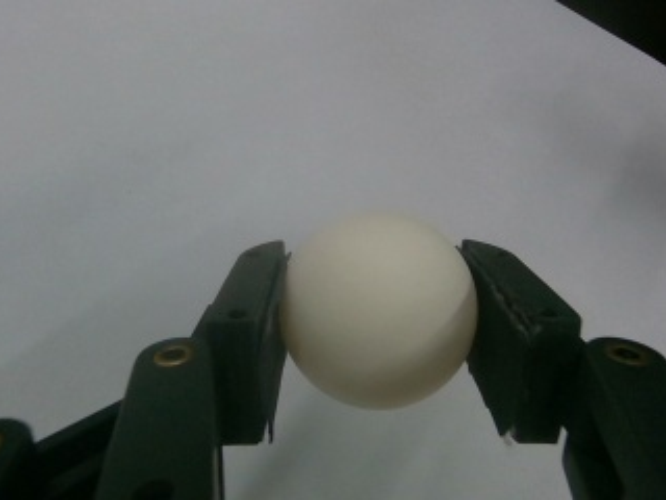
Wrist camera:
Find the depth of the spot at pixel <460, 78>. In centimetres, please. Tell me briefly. Maybe 30.0 cm.
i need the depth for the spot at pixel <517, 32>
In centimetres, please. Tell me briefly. It's 36.3 cm away.
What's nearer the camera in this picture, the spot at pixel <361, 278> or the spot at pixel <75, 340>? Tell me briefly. It looks like the spot at pixel <361, 278> is nearer.
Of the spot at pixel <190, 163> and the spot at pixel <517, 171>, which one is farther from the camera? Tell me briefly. The spot at pixel <517, 171>, by depth.
